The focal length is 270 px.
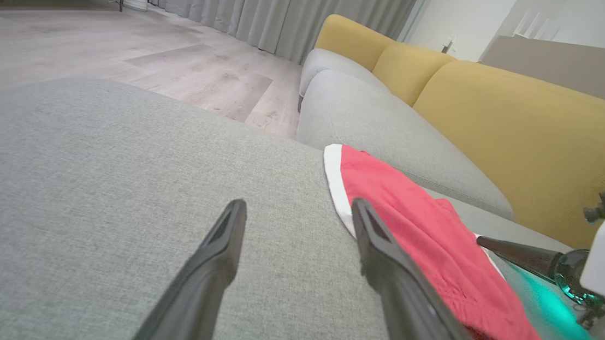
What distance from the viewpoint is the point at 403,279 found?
7.1cm

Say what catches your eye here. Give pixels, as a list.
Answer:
- garment (428,234)

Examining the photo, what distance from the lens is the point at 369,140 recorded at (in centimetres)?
64.8

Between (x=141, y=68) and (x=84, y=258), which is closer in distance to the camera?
(x=84, y=258)

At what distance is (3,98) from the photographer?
0.821 ft

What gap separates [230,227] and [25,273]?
5.08 inches

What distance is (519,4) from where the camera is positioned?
5.023 feet

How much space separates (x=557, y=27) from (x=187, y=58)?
228.6 centimetres

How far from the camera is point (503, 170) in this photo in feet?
2.747

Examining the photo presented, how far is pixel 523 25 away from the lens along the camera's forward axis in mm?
1570

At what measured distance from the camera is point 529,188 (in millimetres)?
732

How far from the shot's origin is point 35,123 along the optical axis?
22.7 cm

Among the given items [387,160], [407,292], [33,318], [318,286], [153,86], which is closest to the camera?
[407,292]

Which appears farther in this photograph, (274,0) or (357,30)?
(274,0)

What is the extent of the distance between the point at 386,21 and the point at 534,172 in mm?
3117

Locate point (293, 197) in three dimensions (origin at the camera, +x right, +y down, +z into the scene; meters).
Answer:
(-0.009, 0.027, 0.261)

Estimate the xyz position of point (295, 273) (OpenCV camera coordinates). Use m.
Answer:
(-0.005, 0.074, 0.187)

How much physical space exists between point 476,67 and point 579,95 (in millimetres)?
547
